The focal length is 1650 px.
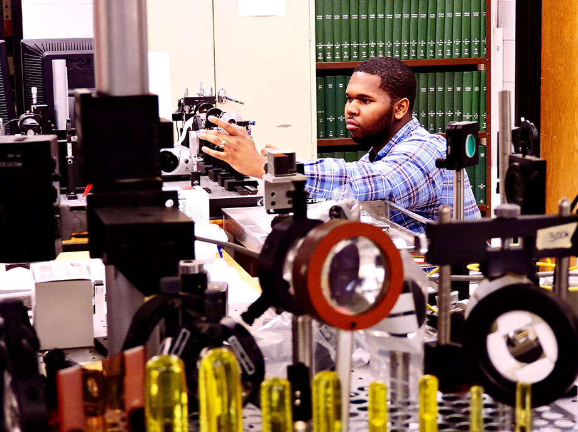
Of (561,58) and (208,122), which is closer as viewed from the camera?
(208,122)

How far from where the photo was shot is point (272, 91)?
324 inches

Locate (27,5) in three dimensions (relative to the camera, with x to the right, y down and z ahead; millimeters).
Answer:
(-1357, -1092, 8570)

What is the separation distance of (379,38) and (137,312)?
288 inches

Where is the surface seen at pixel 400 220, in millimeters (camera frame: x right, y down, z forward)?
(335, 13, 4961)

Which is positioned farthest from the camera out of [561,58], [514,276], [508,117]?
[561,58]

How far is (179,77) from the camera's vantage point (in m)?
7.96

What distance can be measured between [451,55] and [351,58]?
55 centimetres

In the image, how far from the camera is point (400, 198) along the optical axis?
4801 mm

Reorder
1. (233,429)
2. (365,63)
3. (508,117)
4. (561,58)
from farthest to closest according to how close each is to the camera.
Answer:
(561,58)
(365,63)
(508,117)
(233,429)

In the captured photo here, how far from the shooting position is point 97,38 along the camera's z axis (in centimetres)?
164

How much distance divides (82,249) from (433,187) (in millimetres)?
1061

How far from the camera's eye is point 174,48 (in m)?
7.91

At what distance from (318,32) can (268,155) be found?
6803 millimetres

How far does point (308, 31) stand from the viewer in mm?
8234

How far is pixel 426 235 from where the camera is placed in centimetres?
148

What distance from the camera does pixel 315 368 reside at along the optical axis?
186 centimetres

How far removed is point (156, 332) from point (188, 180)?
4837mm

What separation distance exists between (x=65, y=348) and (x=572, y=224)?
3.66ft

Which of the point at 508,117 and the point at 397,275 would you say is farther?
the point at 508,117

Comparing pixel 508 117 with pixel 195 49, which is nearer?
pixel 508 117

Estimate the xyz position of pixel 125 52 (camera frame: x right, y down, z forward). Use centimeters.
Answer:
(-16, -16, 165)

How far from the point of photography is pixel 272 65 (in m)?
8.18
